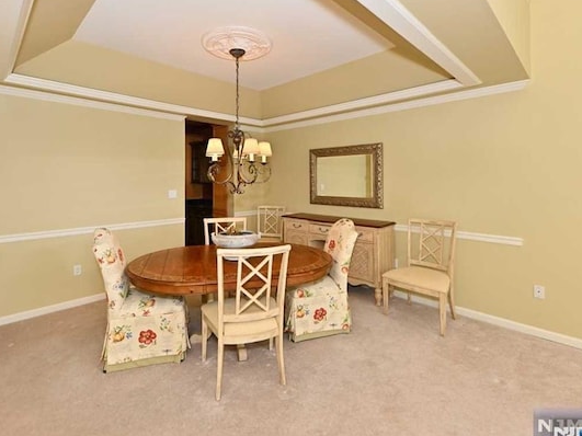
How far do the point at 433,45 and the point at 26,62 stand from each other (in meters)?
3.39

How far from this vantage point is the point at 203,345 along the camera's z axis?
2.49m

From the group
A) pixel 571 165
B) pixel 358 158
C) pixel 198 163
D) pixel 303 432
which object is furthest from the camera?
pixel 198 163

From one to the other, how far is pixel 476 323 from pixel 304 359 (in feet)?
6.02

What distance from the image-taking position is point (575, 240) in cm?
291

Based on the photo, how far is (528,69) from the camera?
2967 mm

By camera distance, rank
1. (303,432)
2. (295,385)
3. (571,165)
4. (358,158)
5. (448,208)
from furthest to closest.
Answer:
1. (358,158)
2. (448,208)
3. (571,165)
4. (295,385)
5. (303,432)

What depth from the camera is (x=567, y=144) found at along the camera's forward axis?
290 cm

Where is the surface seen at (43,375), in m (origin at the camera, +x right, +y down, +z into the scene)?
(-1.74, 1.10, 2.24)

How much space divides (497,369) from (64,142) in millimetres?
4386

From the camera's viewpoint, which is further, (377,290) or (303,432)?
(377,290)

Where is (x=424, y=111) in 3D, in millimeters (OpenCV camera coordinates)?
(1448, -1168, 3739)

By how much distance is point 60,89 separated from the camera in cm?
310

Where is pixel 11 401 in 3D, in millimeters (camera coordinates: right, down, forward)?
(-1724, 1131, 1960)

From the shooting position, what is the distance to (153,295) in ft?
8.42

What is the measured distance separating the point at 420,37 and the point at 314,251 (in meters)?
1.83

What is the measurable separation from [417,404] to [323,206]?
300 centimetres

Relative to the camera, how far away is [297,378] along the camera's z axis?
7.59 ft

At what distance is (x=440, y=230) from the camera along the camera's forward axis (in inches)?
143

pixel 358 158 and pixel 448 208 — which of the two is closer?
pixel 448 208

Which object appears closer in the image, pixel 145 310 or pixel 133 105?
pixel 145 310

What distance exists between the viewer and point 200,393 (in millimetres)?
2112

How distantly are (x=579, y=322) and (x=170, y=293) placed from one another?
3.26 m
